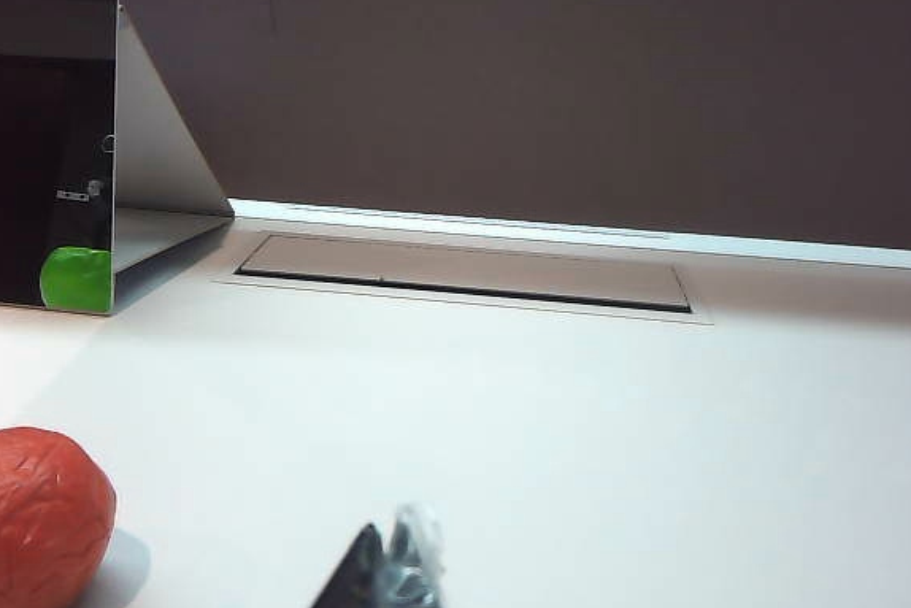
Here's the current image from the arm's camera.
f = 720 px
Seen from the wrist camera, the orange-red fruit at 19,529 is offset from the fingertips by 6 in left.
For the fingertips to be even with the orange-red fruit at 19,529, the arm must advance 4 in.
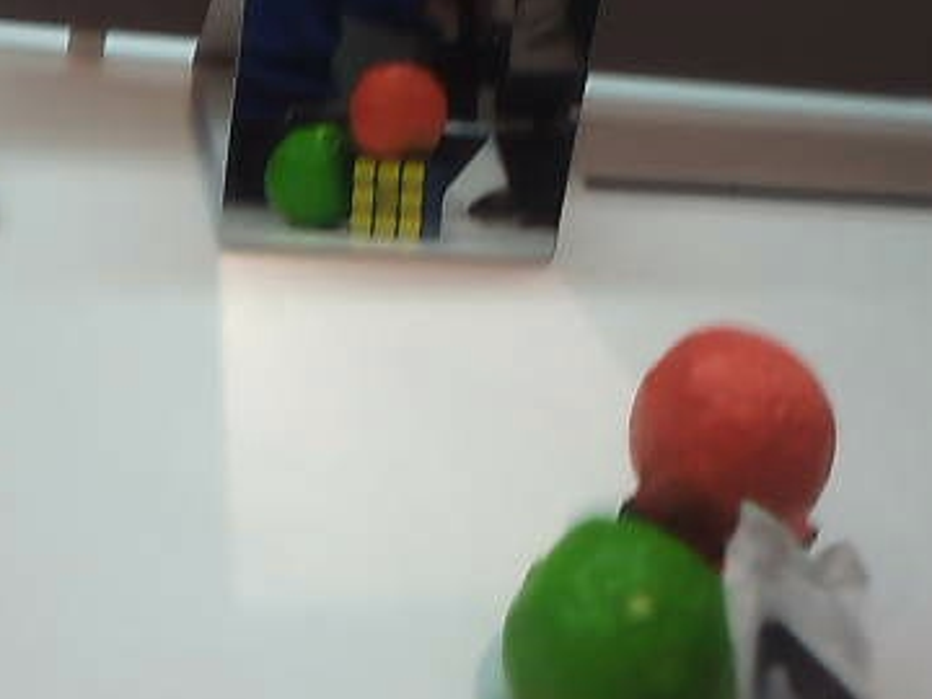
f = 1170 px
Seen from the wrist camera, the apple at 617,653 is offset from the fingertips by 3 in right.
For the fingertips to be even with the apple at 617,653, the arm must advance 8 in.
